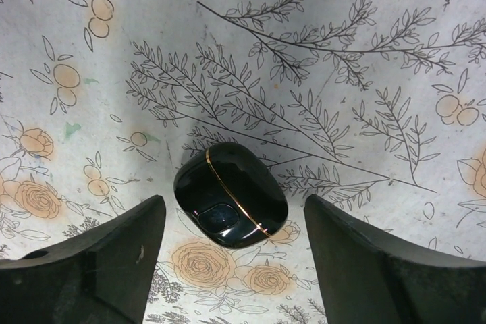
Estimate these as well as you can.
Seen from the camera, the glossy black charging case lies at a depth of 12.6 centimeters.
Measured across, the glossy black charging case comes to 4.1 centimeters.
